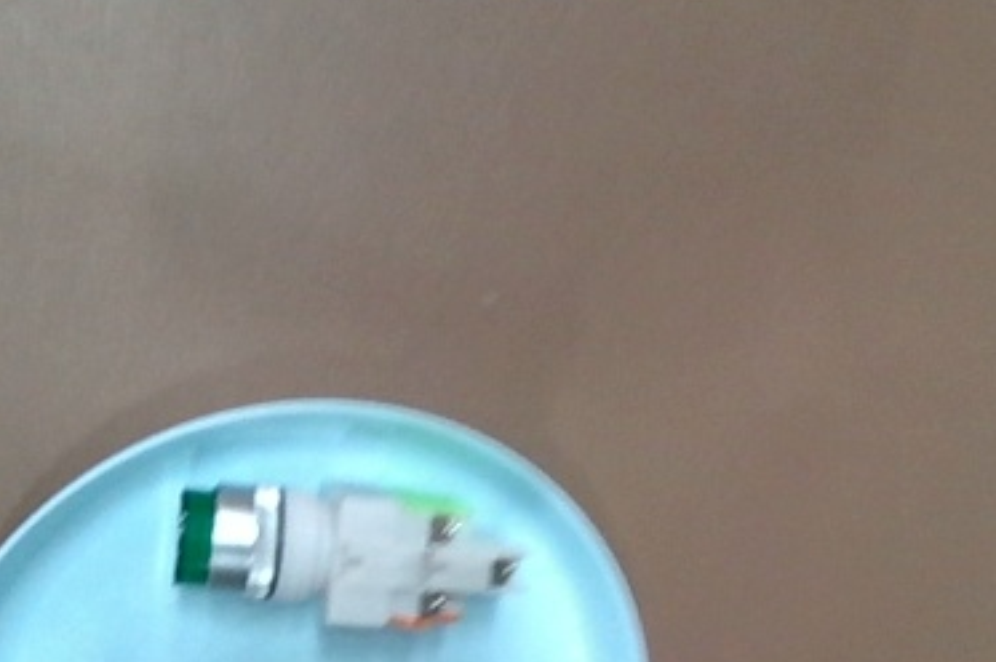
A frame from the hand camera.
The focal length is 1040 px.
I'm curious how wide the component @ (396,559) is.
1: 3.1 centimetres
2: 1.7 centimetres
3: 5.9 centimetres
1: 3.1 centimetres
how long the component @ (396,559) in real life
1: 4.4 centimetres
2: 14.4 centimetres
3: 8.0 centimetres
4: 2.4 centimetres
3: 8.0 centimetres
